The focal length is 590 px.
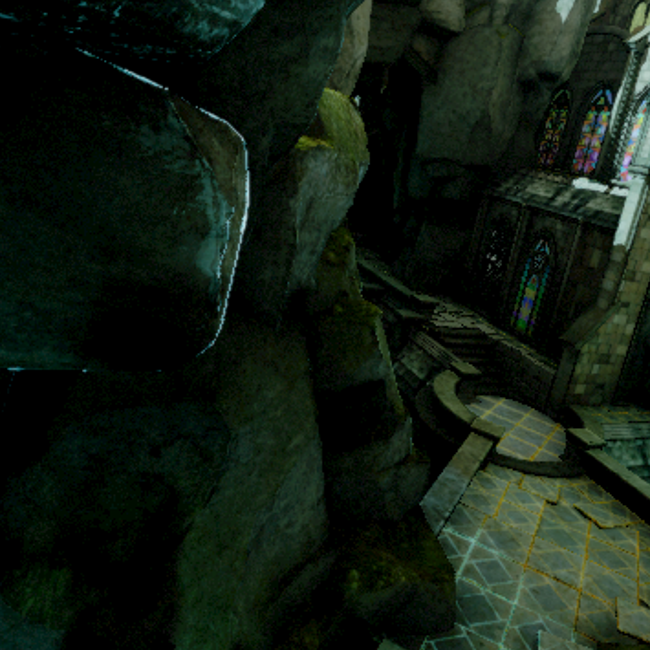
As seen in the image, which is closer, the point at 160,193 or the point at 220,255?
the point at 160,193

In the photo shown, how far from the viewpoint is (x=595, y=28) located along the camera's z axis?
87.0 ft

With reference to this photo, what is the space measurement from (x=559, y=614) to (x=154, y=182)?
1146 centimetres

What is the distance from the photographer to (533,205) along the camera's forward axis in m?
24.8

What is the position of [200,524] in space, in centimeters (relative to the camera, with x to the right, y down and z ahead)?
(-172, 279, 896)

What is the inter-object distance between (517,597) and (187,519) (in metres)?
7.39

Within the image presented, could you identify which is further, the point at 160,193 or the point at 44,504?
the point at 44,504

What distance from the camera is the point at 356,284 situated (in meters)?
12.9

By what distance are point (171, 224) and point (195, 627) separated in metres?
5.76

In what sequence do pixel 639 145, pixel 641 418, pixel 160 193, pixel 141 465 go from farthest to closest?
pixel 641 418 > pixel 639 145 > pixel 141 465 > pixel 160 193

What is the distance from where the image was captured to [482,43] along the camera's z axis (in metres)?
24.7

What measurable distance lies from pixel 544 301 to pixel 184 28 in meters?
22.4

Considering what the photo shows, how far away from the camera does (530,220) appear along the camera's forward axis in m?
25.0

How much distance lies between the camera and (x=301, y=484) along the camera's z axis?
400 inches

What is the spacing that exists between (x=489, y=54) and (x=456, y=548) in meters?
20.8

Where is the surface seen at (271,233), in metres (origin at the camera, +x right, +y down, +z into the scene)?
(-0.78, -1.45, 9.09)

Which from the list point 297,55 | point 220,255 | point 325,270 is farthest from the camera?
point 325,270

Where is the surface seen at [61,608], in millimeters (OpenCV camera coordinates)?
(-3291, 3550, 8320)

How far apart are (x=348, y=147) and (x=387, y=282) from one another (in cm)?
1752

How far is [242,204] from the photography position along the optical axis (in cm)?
715

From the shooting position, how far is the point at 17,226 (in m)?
5.79

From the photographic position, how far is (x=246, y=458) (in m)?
9.33

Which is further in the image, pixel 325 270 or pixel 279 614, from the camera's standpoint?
pixel 325 270
